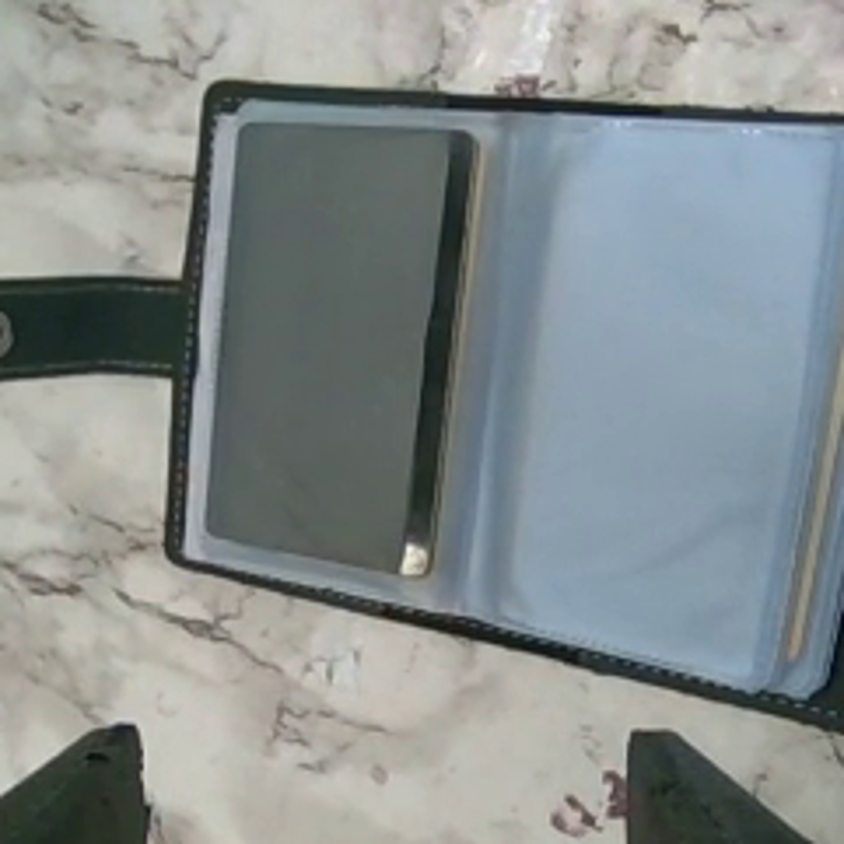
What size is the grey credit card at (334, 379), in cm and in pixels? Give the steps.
Real size ≈ 8.5 cm
Endpoints: (318, 557), (357, 128)
Size in the image = √((357 − 318)² + (557 − 128)²) = 431 px
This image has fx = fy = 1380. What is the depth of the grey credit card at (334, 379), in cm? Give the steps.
Distance = focal length × real size / size in the image = 1380 × 8.5 / 431 = 27.2 cm
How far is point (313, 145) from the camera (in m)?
0.271
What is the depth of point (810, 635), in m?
0.237
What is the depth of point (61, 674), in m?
0.332
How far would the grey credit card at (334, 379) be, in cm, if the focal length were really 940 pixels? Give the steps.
Distance = focal length × real size / size in the image = 940 × 8.5 / 431 = 18.5 cm
